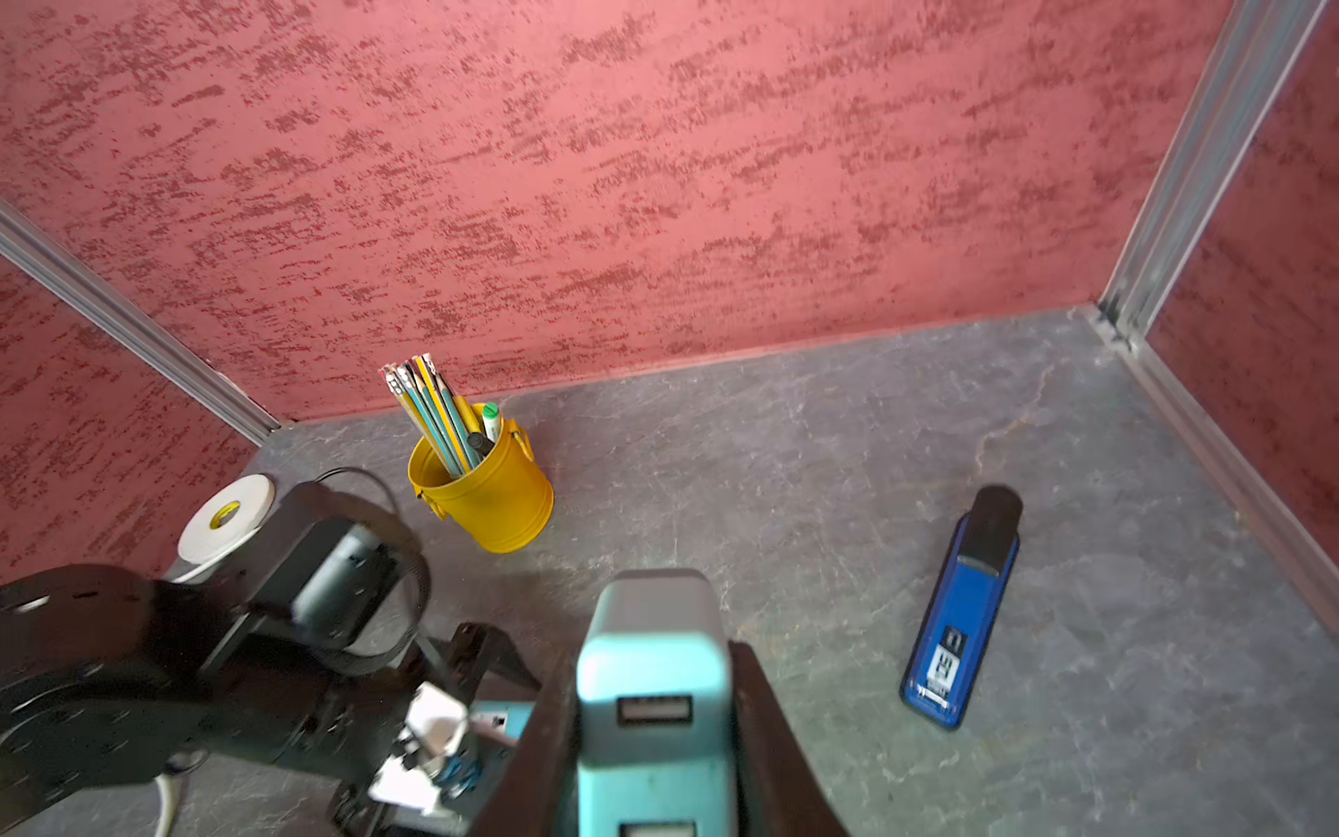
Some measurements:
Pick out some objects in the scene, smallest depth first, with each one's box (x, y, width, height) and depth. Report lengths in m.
1. blue stapler: [576, 569, 162, 268]; 0.074 m
2. blue stapler: [900, 485, 123, 244]; 0.293 m
3. yellow bucket: [408, 420, 146, 133]; 0.446 m

